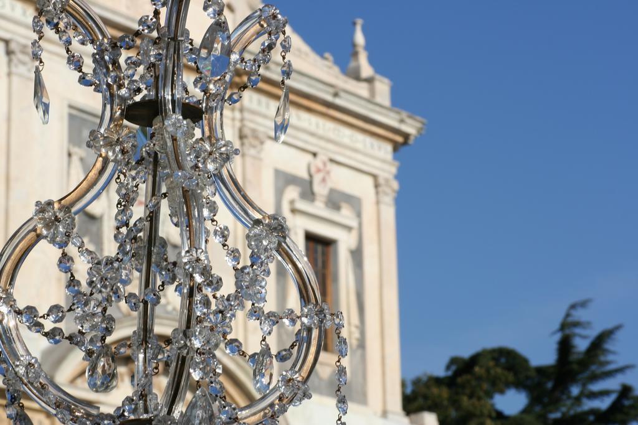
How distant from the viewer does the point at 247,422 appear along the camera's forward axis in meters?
7.15

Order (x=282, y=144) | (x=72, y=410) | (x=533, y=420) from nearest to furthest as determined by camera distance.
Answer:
(x=72, y=410) < (x=282, y=144) < (x=533, y=420)

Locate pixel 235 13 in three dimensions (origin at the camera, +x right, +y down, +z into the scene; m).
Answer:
(-0.88, -2.09, 23.81)

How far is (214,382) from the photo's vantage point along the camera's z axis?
6.81 m

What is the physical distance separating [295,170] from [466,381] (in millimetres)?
19129

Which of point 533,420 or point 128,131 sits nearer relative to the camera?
point 128,131

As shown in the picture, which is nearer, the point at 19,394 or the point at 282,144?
the point at 19,394

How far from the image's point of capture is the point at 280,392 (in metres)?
7.19

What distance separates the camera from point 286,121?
8.28 meters

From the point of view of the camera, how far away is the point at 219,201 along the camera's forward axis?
22.2m

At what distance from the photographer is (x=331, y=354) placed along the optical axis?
2366cm

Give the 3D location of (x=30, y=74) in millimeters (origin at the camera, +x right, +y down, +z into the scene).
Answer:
(-2661, -1272, 20958)

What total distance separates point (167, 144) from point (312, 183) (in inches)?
700

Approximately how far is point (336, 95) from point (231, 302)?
18.5 m

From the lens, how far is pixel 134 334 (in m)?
7.48

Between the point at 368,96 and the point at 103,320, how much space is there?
64.5 ft

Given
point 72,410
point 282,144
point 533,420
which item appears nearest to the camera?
point 72,410

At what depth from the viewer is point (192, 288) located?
6.92 meters

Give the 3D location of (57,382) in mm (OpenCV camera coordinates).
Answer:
(-2206, 1435, 19151)

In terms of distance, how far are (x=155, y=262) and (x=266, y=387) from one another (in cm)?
53

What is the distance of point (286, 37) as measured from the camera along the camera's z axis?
822 cm

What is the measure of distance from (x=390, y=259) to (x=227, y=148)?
18.8 m

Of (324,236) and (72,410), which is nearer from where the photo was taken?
(72,410)
